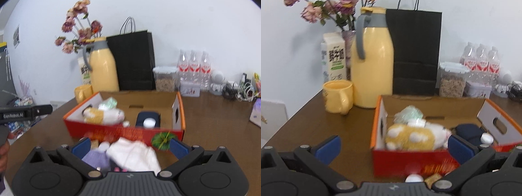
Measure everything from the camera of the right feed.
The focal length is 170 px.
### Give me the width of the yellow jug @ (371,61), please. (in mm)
Roughly 135 mm.

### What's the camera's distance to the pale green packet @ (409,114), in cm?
Roughly 39.2 cm.

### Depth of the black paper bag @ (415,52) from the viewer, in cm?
Roughly 60.5 cm.

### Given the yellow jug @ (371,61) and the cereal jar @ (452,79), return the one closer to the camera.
The yellow jug.

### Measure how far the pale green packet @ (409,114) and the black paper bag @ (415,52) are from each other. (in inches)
Roughly 11.7 in.

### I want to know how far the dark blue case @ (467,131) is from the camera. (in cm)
Roughly 37.0 cm.

